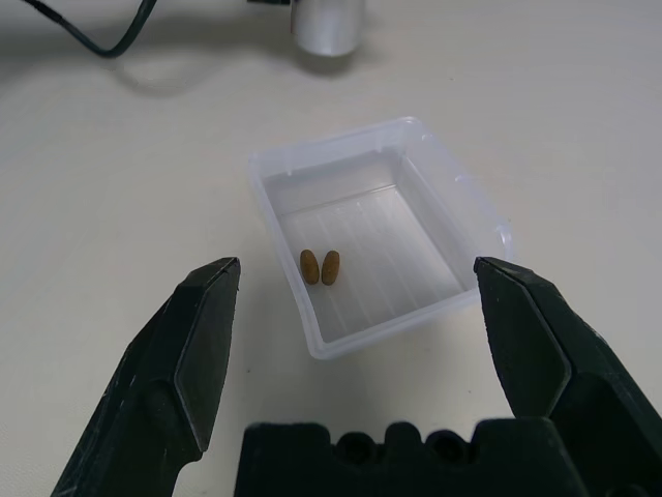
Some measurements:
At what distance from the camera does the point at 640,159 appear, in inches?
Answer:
11.3 in
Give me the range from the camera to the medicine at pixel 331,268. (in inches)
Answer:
8.5 in
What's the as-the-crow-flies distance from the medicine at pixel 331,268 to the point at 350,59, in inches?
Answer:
9.3 in
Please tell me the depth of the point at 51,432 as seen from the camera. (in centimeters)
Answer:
17.3 cm
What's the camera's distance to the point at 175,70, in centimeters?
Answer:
34.9 cm
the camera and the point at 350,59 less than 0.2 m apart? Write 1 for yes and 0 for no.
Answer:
0
